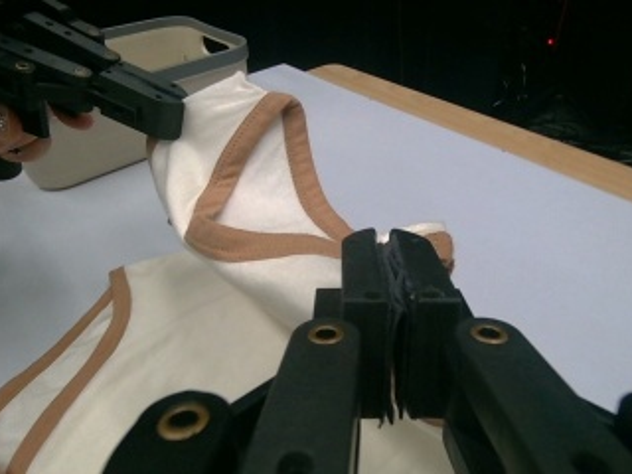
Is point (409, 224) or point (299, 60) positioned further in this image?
point (299, 60)

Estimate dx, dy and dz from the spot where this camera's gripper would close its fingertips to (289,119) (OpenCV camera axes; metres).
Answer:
(-0.030, -0.065, 0.105)

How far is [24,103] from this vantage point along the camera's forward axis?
212 mm

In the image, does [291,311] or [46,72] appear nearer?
[291,311]

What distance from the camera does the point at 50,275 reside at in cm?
34.8

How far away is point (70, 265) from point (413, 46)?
1.479 metres

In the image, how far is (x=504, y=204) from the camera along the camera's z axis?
0.373 meters

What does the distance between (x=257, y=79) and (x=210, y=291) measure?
420 millimetres

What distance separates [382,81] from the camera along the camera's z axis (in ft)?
2.188

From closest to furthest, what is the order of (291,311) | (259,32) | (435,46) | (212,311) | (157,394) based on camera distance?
(291,311) < (157,394) < (212,311) < (259,32) < (435,46)

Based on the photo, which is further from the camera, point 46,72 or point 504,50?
point 504,50

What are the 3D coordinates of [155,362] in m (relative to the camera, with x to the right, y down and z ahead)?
(-0.101, 0.079, 0.277)

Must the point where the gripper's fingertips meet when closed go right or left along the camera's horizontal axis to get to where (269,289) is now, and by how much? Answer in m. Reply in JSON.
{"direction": "left", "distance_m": 0.035}

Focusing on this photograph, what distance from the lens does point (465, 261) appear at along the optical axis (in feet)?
1.058

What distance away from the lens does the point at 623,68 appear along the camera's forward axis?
148.5 centimetres

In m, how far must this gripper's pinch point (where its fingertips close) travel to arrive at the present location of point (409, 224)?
0.260

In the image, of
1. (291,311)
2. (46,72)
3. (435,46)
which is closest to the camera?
(291,311)

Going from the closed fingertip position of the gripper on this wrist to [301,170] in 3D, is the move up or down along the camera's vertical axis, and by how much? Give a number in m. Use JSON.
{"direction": "up", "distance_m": 0.038}

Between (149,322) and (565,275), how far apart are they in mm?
299

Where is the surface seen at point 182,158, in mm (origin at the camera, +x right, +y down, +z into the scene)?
(-65, -38, 217)

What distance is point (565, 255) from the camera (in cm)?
31.9

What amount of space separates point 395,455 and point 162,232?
0.860ft

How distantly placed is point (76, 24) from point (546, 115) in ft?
6.884

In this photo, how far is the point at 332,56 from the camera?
1445mm

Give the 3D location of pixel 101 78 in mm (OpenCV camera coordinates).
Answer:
(-102, -76, 212)

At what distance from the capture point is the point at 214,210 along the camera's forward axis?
0.653 ft

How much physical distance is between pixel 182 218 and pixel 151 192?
0.251 metres
